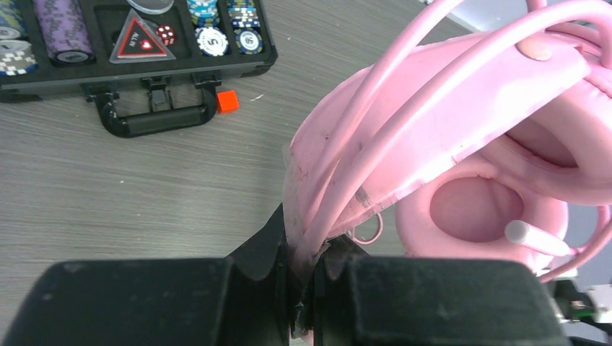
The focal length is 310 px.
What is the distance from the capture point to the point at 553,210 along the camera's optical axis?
0.168 metres

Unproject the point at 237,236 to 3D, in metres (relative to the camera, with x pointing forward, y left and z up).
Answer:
(0.443, 0.098, -0.088)

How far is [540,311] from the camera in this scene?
31 mm

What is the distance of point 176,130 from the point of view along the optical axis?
0.420m

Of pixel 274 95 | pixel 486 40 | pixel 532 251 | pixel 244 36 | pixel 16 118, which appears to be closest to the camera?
pixel 486 40

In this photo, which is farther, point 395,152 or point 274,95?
point 274,95

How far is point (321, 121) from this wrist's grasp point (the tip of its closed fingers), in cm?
5.6

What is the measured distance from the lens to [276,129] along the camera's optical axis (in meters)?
0.490

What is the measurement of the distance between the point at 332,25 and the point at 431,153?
549mm

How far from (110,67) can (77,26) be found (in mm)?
47

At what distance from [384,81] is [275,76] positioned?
437 millimetres

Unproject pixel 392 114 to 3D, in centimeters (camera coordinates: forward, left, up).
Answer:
(9.2, -2.6, 1.8)

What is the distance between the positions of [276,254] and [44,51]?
0.381m

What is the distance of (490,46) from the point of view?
8.2 centimetres

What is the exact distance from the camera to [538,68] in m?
0.089

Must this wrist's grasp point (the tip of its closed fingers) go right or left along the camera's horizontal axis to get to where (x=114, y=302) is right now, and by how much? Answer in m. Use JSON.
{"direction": "left", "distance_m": 0.017}

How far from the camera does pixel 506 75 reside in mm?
88

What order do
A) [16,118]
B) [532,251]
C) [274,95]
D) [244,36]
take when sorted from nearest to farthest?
[532,251] → [16,118] → [244,36] → [274,95]

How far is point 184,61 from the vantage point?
0.384 meters

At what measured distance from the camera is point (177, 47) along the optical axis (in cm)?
38.9

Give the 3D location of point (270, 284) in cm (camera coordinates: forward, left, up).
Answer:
(6.7, 0.8, -2.4)

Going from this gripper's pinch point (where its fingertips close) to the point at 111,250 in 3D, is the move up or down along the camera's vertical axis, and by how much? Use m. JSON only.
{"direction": "down", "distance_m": 0.073}

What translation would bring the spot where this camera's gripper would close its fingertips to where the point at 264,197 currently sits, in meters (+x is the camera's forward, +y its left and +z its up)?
(0.319, 0.059, -0.016)

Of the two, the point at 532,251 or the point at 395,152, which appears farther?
the point at 532,251

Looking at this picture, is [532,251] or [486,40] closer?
[486,40]

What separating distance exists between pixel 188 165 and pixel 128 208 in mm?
91

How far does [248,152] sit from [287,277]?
383 millimetres
